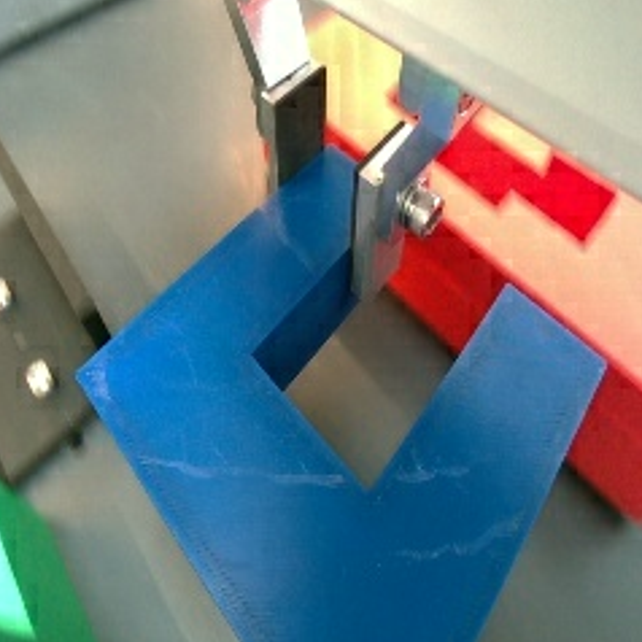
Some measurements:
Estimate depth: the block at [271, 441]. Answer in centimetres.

10.5 cm

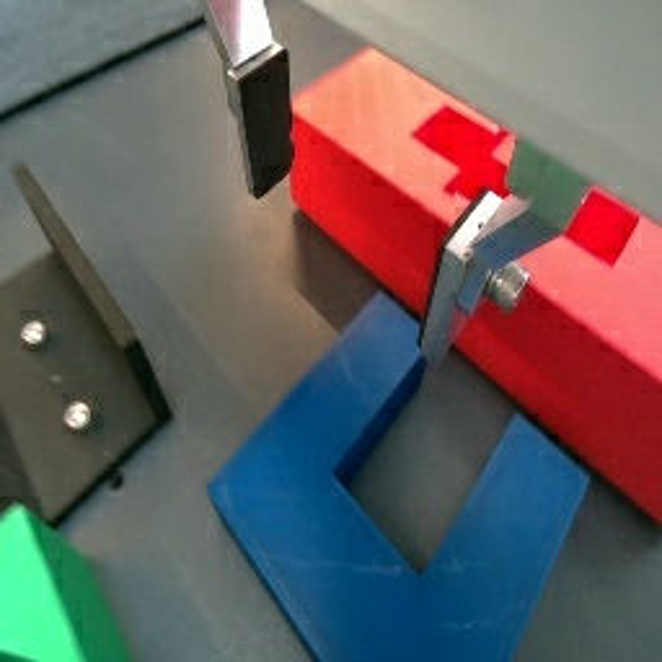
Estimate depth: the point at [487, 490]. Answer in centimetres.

14.4 cm

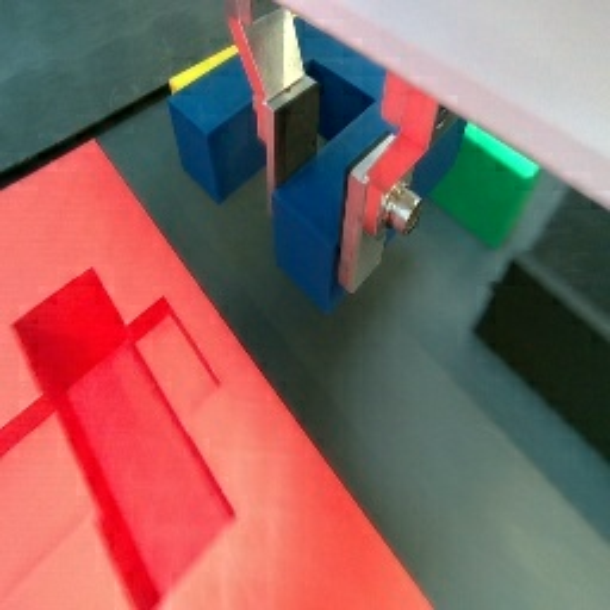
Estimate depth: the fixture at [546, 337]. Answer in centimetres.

17.7 cm

